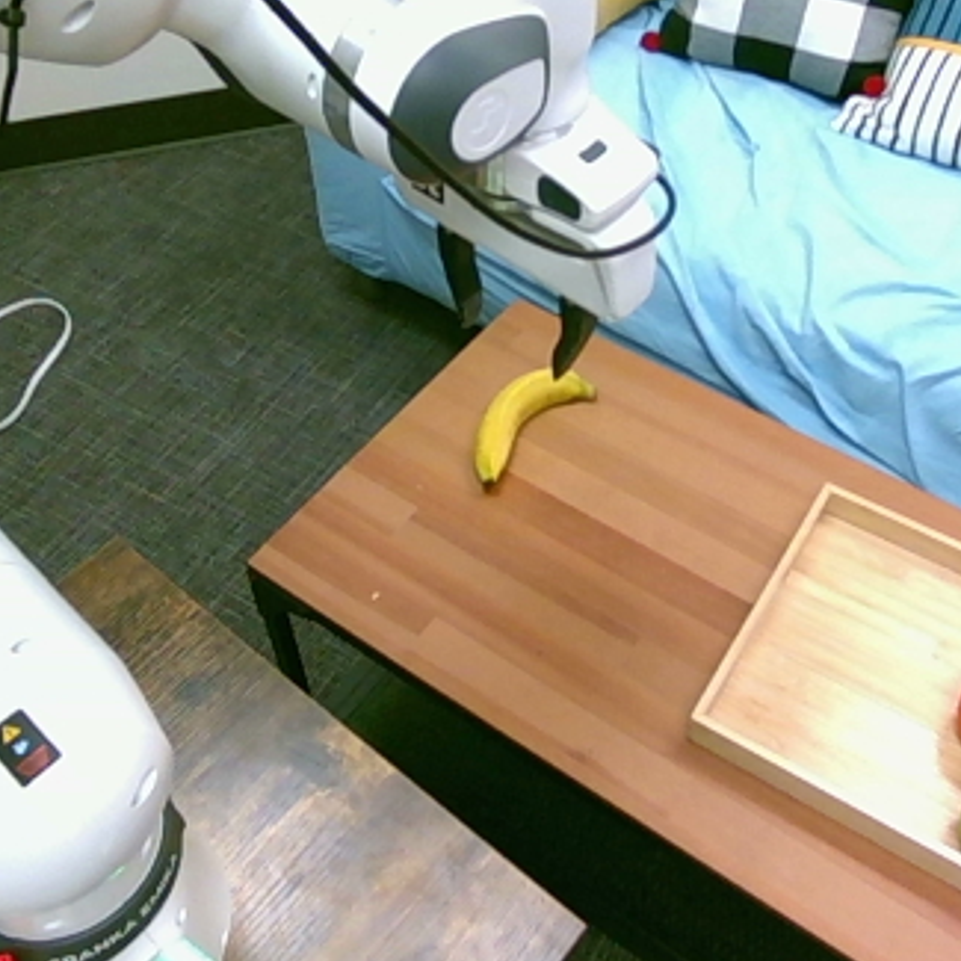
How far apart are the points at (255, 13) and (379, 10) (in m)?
0.07
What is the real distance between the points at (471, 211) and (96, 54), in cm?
40.5
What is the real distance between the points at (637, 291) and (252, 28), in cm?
28.6
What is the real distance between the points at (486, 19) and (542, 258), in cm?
20.9
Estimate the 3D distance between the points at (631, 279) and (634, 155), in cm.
7.7
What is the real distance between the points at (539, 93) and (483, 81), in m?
0.05
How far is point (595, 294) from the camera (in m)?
0.77
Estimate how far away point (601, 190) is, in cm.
70.5
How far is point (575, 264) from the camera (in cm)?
76.7
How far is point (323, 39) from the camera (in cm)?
62.2
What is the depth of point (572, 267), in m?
0.77
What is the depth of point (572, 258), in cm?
76.5
